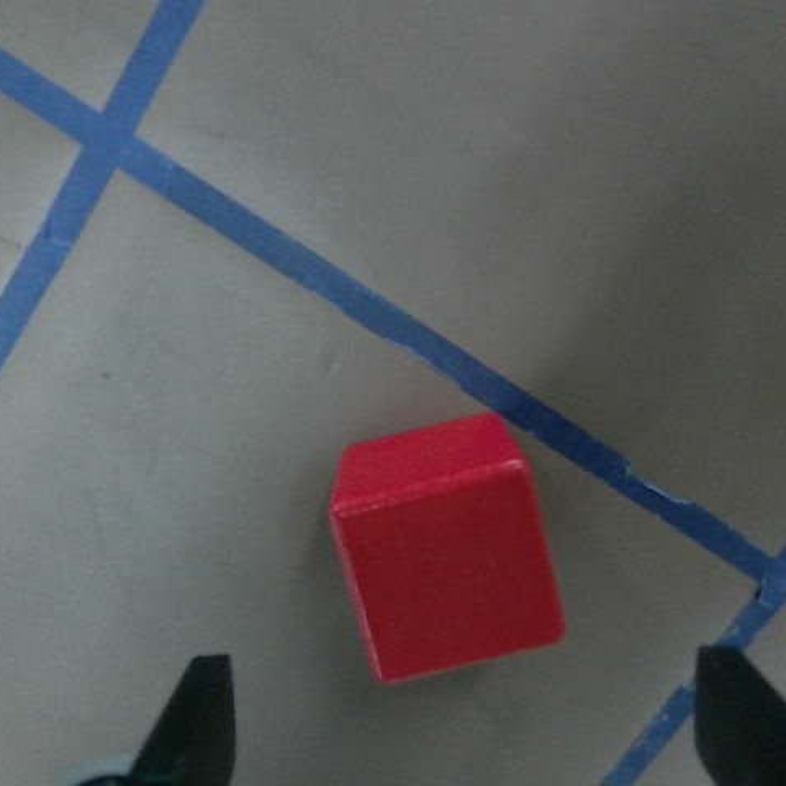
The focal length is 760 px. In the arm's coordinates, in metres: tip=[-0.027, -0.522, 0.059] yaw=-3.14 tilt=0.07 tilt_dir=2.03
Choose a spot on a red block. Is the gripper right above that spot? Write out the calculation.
Red block: at (444, 547)
Spot straight below the gripper: (447, 613)
Gap right in the image ≈ 0.000 m
Gap up in the image ≈ 0.017 m
Image right, in the arm's axes = (cos(yaw), sin(yaw)) = (cos(-3.14), sin(-3.14)) = (-1.000, -0.002)
Image up, in the arm's axes = (-sin(yaw), cos(yaw)) = (0.002, -1.000)
Move = gap right × image right + gap up × image up = 0.000 × (-1.000, -0.002) + 0.017 × (0.002, -1.000) = (0.000, -0.017) m
New position = tip + move = (-0.027, -0.522) + (0.000, -0.017) = (-0.027, -0.539) m
Length of the move = √(0.000² + (-0.017)²) = 0.017 m
Lined up (within 0.02 m)? 0.017 < 0.02, so yes
